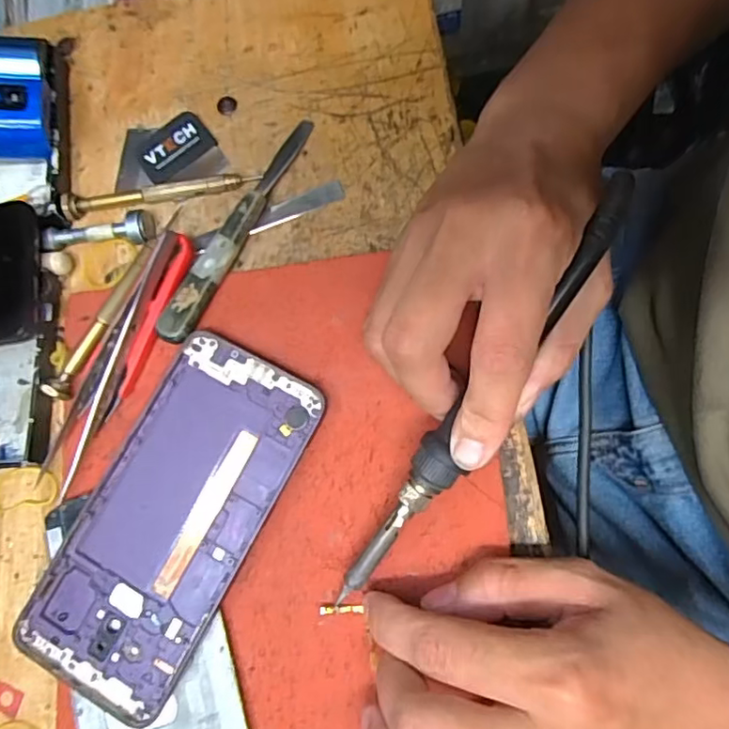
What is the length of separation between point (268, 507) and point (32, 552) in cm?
11.9

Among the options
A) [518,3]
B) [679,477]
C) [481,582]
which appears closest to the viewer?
[481,582]

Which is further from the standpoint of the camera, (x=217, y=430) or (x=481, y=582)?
(x=217, y=430)

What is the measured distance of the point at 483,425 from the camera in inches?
8.56

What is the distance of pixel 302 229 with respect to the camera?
11.79 inches

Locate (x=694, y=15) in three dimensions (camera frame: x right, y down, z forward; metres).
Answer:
(0.158, -0.167, 0.284)

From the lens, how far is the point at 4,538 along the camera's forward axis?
11.10 inches

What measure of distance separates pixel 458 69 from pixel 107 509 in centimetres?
44.6

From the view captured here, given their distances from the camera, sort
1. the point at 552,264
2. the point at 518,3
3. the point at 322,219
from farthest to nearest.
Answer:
the point at 518,3 → the point at 322,219 → the point at 552,264

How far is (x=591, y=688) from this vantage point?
0.627ft

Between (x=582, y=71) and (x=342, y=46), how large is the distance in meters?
0.129

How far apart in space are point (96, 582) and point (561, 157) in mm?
266

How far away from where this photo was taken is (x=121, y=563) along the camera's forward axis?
26.0cm

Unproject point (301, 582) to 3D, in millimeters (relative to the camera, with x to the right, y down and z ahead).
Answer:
(-28, 95, 259)

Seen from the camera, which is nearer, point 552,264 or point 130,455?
point 552,264

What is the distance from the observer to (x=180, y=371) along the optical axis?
277mm

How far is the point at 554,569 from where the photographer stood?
0.233 meters

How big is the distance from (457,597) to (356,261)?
157 millimetres

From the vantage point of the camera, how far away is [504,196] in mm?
212

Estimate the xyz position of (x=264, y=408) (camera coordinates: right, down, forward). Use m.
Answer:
(-0.046, 0.020, 0.270)

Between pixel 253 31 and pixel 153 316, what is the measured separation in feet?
0.556

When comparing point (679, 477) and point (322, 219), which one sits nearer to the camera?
point (322, 219)

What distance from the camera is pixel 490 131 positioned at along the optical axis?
26.5 centimetres
